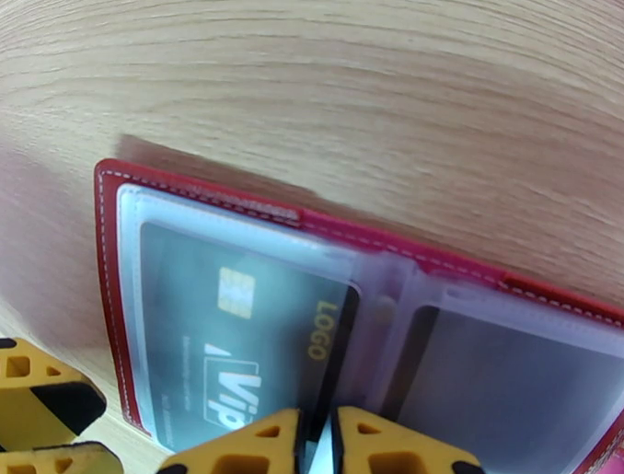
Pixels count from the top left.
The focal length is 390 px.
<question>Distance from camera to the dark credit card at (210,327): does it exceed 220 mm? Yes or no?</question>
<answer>no</answer>
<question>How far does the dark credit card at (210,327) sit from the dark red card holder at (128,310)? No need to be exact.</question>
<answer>Close to 29 mm.</answer>
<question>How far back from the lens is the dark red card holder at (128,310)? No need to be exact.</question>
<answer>Roughly 100 mm.</answer>
